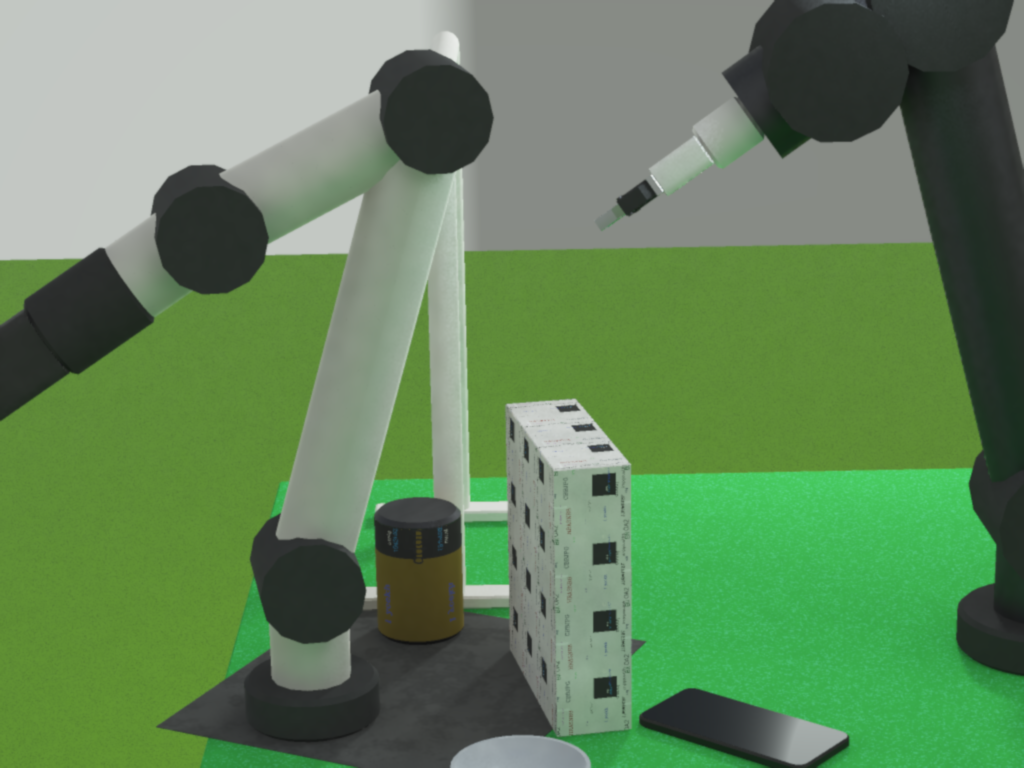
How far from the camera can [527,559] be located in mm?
1813

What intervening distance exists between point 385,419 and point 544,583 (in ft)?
0.58

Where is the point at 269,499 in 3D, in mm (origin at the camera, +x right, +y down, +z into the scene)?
(-456, 217, 4289)

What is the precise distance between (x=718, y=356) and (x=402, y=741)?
351.9cm

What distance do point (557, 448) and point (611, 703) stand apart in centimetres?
20.1

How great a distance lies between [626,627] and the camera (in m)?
1.74

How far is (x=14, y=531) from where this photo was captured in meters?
4.14

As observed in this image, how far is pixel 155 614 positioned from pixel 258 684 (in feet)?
6.60

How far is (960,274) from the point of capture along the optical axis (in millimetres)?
1787

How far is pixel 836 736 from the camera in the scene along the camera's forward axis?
1725 millimetres

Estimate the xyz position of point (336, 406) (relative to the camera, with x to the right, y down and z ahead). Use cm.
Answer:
(-13.1, 1.7, 170.4)

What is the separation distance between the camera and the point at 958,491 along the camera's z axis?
2293mm

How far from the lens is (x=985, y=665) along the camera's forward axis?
1867 mm

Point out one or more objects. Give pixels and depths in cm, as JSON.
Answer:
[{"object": "box", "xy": [570, 565], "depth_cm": 171.2}]

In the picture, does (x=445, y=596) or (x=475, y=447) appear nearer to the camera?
(x=445, y=596)

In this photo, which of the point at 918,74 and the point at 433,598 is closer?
the point at 918,74

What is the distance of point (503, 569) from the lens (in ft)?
6.90

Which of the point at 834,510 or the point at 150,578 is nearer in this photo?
the point at 834,510
